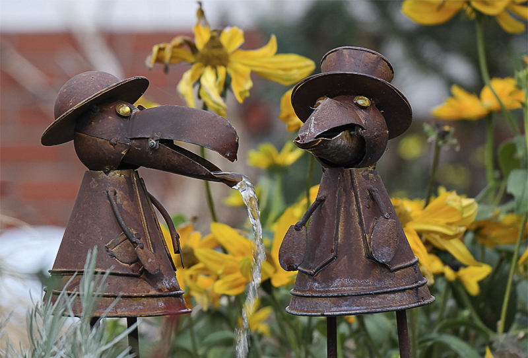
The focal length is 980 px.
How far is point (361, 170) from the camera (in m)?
0.579
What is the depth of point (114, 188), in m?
0.583
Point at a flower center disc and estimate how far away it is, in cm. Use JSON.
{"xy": [214, 53], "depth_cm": 71.1}
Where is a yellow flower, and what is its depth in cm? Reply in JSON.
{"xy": [226, 64], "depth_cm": 71.5}
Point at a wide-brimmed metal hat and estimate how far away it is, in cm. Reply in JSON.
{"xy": [358, 83], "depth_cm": 57.0}
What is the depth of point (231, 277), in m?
0.685
